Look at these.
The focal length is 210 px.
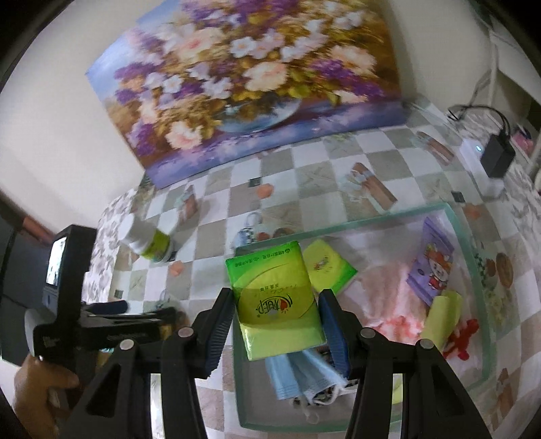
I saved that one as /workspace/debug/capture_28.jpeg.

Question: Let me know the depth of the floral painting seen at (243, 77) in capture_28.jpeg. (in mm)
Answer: 279 mm.

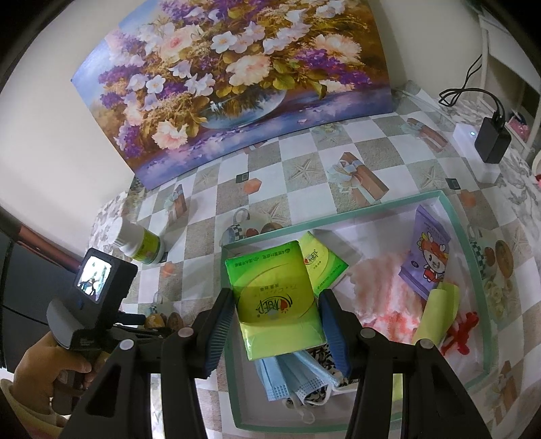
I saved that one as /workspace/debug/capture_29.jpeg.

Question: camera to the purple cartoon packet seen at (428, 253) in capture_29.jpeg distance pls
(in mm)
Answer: 159 mm.

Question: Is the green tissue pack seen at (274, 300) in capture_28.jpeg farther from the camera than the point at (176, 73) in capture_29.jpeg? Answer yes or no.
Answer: No.

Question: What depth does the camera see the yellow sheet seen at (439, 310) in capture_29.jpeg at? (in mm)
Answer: 124 mm.

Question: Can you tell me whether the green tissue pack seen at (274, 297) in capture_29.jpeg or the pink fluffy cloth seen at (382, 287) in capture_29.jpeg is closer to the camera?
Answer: The green tissue pack.

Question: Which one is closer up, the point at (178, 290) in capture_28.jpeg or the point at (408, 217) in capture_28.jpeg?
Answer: The point at (408, 217) in capture_28.jpeg.

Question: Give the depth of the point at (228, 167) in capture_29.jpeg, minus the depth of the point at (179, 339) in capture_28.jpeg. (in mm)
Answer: 303 mm.

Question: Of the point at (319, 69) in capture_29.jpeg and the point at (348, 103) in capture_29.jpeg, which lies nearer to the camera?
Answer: The point at (319, 69) in capture_29.jpeg.

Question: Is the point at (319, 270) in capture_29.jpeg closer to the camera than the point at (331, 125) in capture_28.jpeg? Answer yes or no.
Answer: Yes.

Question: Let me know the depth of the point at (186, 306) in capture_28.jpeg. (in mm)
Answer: 291 mm.

